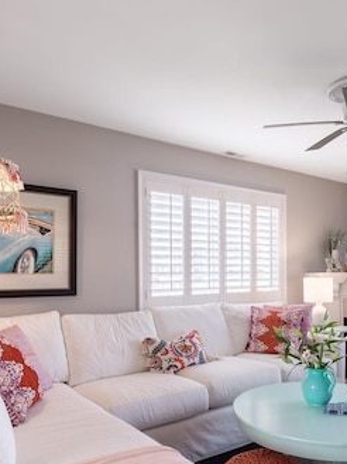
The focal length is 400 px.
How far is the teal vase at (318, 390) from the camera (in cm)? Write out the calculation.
Opposite edges: (319, 368), (319, 407)
True size ≈ 23.2 cm
Size in the image = 407 - 368 = 39 px
Depth = focal length × true size / size in the image = 400 × 23.2 / 39 = 237.9 cm
